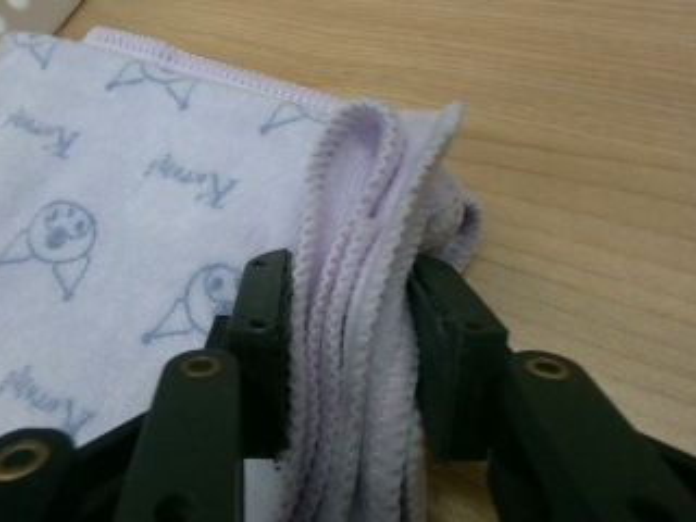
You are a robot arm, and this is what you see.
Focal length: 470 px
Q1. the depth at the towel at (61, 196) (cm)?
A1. 11.8 centimetres.

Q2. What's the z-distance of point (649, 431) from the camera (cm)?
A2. 9.6 centimetres.

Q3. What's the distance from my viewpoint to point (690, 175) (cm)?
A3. 11.7 centimetres.

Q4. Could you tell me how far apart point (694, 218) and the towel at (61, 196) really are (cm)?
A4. 15.3 centimetres.

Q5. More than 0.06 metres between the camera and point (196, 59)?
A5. Yep.

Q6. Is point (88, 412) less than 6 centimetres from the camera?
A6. Nope.

